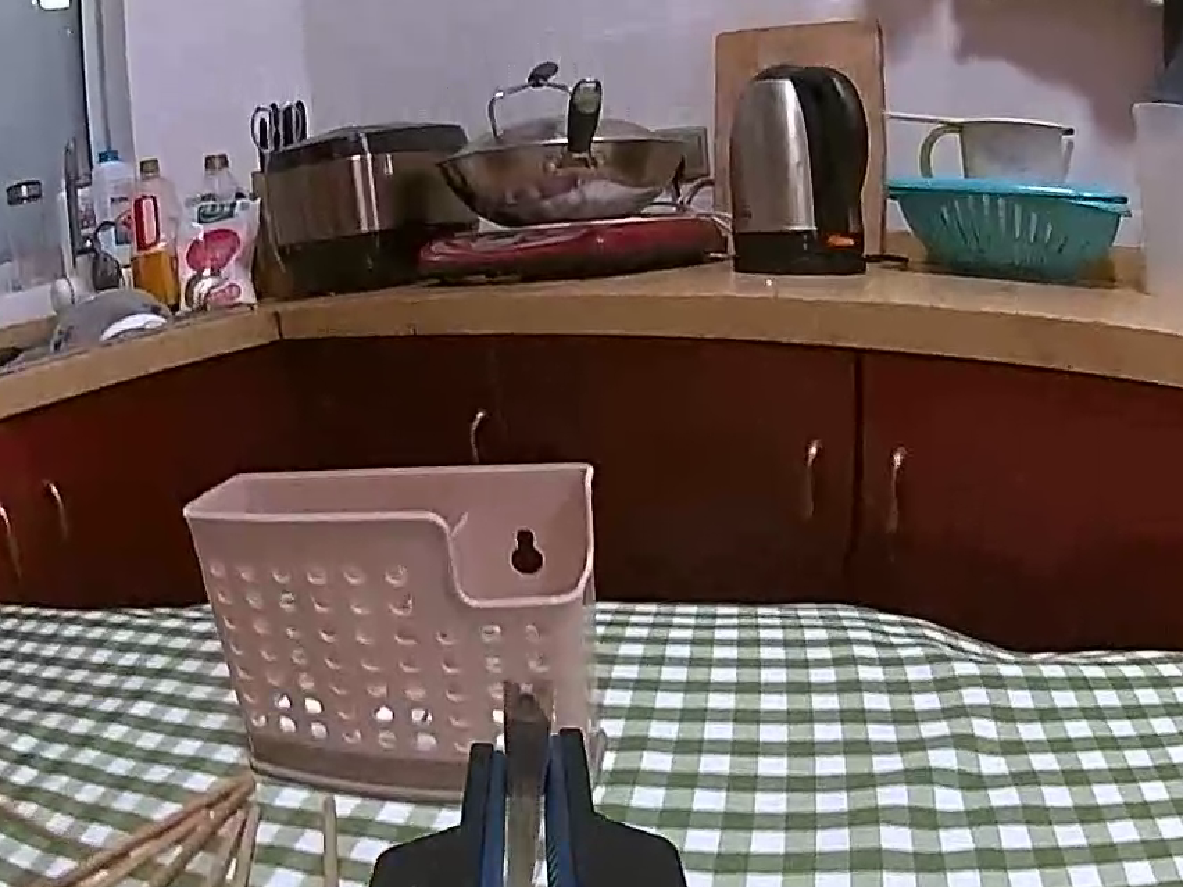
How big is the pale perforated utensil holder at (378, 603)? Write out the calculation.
Actual size ≈ 15.7 cm
Opposite edges: (387, 470), (400, 796)
Size in the image = sqrt((400 - 387)^2 + (796 - 470)^2) = 326 px
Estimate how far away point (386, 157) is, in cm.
106.2
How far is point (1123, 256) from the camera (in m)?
0.805
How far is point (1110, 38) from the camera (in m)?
0.740
